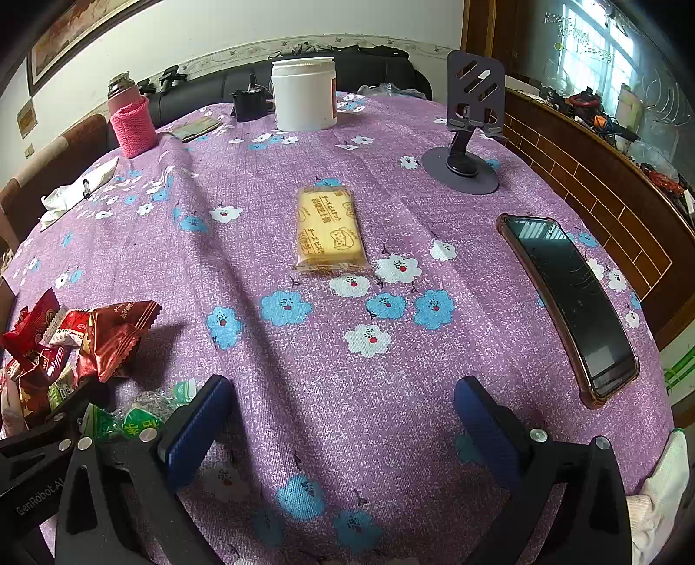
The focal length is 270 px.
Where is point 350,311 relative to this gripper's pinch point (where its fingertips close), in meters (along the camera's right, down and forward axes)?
(0.003, -0.031, 0.006)

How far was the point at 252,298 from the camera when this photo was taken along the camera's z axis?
14.0cm

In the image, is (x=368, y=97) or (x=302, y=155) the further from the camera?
(x=368, y=97)

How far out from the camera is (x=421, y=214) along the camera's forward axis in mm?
183

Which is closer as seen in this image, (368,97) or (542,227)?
(542,227)

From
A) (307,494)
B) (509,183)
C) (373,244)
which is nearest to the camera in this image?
(307,494)

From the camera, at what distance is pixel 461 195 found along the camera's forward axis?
20.4 cm

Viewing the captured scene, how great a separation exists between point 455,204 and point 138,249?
262mm

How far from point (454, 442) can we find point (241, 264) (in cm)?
15.0

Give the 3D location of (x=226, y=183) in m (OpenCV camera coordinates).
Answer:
(-0.108, -0.109, 0.214)

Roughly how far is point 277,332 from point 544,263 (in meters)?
0.18

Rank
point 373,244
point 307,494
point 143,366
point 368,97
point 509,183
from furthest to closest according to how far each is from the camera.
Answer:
point 368,97 > point 509,183 > point 373,244 > point 143,366 > point 307,494

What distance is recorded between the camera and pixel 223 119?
373mm

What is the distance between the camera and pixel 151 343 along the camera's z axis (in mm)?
121

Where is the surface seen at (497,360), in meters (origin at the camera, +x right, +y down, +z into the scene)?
(0.078, 0.031, 0.116)

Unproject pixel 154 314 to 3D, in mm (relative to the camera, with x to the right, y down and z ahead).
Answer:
(-99, 7, 114)

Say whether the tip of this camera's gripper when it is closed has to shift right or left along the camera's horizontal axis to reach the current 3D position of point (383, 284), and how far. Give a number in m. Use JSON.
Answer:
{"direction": "right", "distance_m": 0.021}

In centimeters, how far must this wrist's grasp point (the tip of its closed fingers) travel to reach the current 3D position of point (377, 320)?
3.1

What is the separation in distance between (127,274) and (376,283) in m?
0.18

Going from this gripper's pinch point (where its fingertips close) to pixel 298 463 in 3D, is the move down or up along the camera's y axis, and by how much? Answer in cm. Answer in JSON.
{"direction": "down", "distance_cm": 2.9}

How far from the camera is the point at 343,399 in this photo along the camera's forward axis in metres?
0.11

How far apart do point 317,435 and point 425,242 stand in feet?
0.43

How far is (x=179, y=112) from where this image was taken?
35.71 inches

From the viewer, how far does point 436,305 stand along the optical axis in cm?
13.7

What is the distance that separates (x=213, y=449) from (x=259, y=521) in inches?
1.45

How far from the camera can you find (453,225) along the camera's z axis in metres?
0.18
